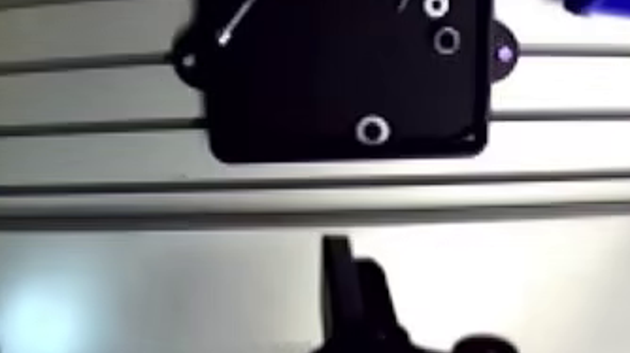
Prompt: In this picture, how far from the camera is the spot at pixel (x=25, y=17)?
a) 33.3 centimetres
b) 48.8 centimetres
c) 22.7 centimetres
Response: b

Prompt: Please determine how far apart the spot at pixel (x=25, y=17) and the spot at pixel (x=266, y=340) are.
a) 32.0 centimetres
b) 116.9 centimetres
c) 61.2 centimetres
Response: a

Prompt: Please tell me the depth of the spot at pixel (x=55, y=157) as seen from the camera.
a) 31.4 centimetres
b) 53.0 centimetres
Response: b

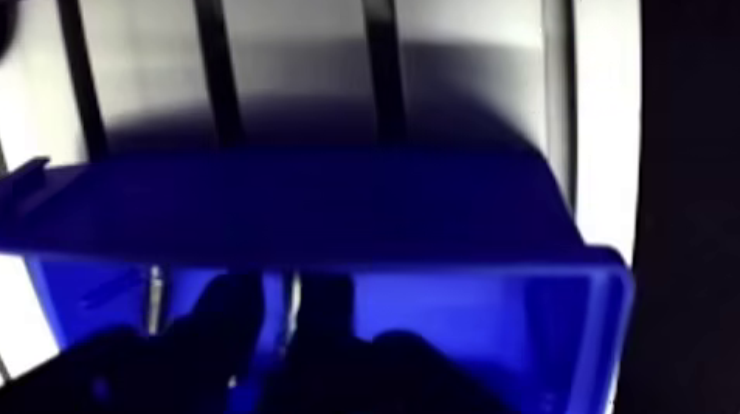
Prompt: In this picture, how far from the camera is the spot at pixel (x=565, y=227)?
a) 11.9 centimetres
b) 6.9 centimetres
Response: a

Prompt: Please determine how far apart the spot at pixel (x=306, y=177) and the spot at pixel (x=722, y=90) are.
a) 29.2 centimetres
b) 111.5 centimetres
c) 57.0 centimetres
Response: b

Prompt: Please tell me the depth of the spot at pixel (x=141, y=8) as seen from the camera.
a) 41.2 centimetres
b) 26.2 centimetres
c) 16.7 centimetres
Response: c

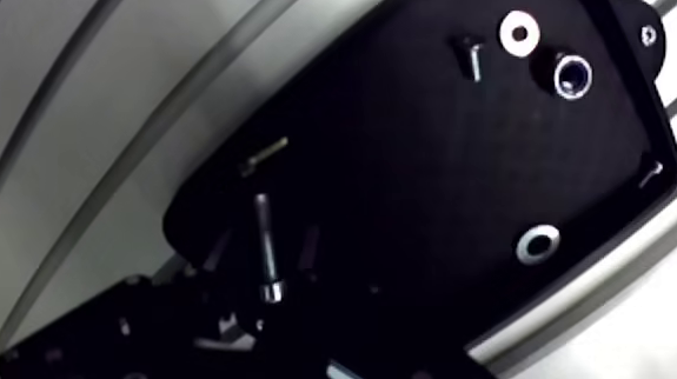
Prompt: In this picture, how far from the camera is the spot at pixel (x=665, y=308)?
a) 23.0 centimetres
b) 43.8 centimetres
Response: a

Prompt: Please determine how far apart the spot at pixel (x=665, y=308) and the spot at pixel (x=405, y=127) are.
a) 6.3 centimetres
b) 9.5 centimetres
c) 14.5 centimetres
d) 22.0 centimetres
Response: d

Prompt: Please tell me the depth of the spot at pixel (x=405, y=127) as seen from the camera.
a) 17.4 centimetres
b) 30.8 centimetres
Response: a

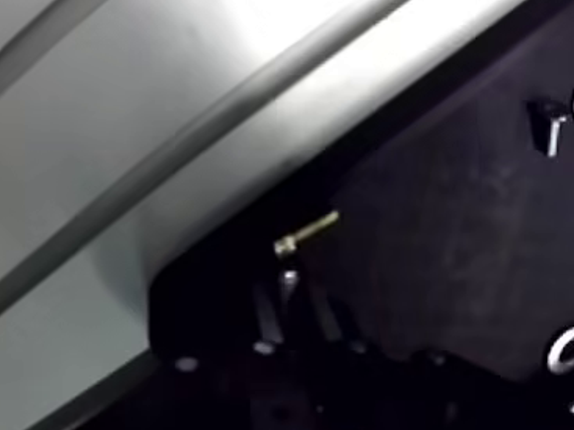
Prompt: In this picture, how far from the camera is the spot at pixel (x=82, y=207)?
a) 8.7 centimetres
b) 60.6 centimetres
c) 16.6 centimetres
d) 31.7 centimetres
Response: c

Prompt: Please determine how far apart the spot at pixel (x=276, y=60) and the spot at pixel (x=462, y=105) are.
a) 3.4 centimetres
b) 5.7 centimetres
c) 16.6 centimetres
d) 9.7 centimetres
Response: b

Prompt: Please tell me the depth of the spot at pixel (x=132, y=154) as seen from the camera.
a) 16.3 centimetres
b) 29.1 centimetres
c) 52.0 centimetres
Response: a

